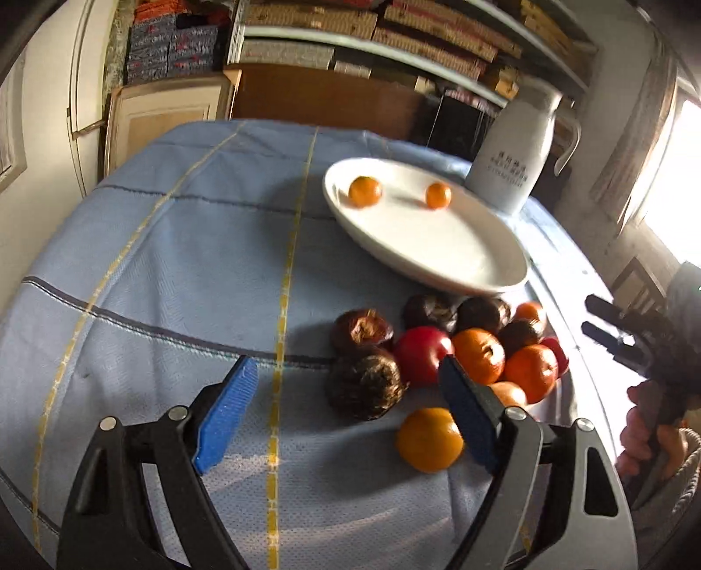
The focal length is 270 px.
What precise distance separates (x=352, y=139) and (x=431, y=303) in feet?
1.552

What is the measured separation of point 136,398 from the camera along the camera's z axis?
0.112 metres

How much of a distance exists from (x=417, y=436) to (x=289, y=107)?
4.004 ft

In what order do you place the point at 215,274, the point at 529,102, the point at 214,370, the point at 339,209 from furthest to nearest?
1. the point at 529,102
2. the point at 339,209
3. the point at 215,274
4. the point at 214,370

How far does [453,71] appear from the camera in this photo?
871 millimetres

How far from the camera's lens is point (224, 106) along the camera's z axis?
83.8 centimetres

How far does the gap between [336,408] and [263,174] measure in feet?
1.001

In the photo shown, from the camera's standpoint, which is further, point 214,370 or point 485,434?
point 214,370

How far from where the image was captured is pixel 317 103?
3.138 ft

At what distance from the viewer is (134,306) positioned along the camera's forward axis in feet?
0.500

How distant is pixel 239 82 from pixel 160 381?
119.9 centimetres

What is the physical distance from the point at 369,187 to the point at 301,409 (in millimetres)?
241

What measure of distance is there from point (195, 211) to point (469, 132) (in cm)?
125.0

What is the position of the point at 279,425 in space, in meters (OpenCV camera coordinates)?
(-0.037, 0.075, 0.132)

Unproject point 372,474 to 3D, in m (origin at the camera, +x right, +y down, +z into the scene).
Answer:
(0.014, 0.102, 0.123)

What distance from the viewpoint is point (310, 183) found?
1.093ft

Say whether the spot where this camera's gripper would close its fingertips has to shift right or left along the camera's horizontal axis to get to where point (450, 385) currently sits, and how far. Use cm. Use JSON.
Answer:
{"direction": "right", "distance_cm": 4.4}

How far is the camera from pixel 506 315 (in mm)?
203

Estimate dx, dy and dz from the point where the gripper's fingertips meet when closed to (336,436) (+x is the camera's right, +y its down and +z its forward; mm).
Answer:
(-5, 48, 5)

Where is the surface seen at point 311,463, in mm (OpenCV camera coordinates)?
(-19, 93, 121)

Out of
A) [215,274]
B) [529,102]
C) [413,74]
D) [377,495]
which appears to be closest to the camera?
[377,495]

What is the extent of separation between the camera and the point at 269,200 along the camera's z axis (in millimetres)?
283

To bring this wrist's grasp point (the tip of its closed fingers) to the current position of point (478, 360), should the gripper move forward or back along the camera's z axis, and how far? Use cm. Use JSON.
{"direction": "forward", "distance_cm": 2.4}

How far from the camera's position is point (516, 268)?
0.266 meters

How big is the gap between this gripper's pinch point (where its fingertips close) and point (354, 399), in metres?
0.022

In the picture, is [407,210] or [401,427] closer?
[401,427]

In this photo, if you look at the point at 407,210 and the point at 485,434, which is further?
the point at 407,210
